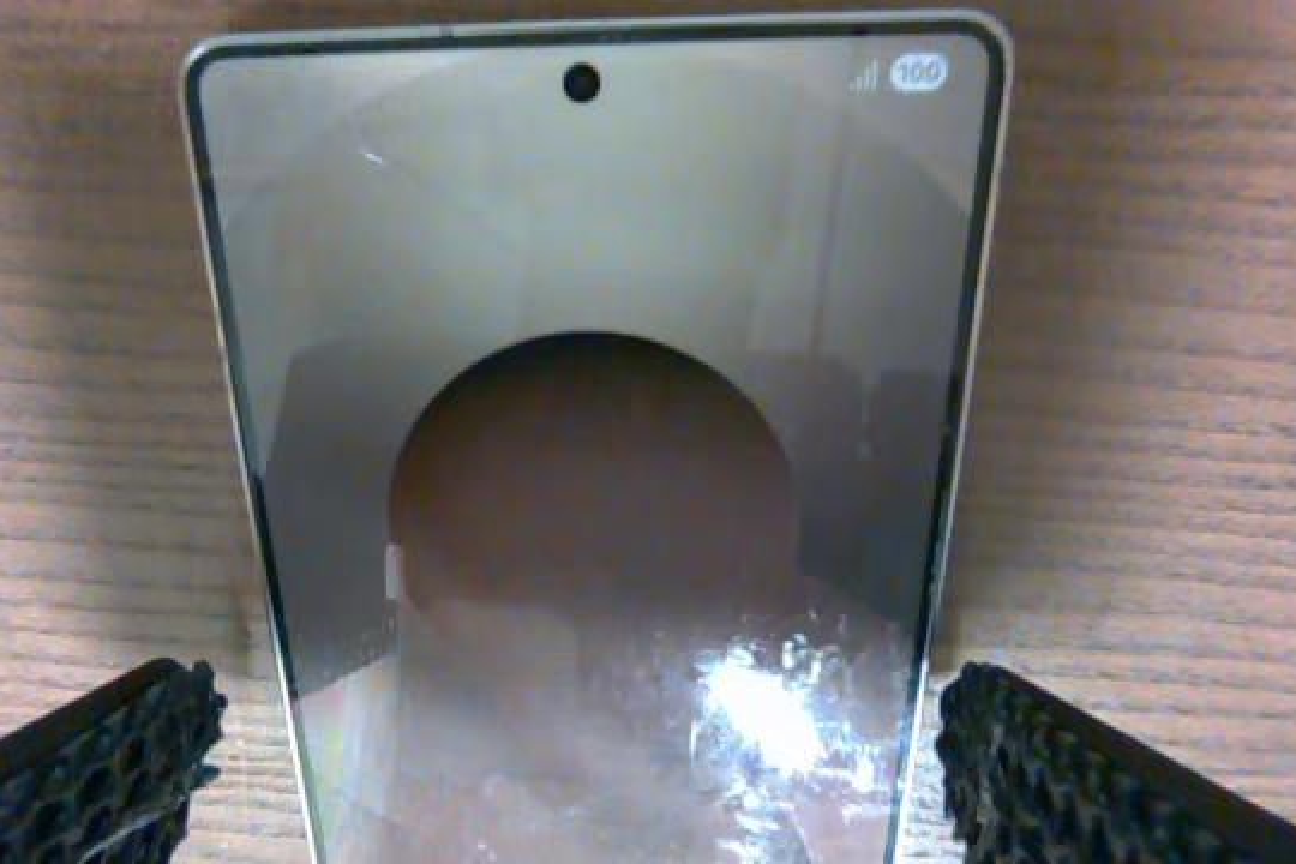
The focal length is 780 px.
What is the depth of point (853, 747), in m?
0.098
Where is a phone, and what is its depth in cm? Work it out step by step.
Position in the image: (598, 241)
Endpoints: (238, 441), (961, 436)
Size in the image = √((961 − 238)² + (441 − 436)²) = 723 px
Actual size ≈ 8.1 cm
Distance = focal length × actual size / size in the image = 780 × 8.1 / 723 = 8.7 cm
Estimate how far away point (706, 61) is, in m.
0.075
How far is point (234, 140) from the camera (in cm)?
7.9
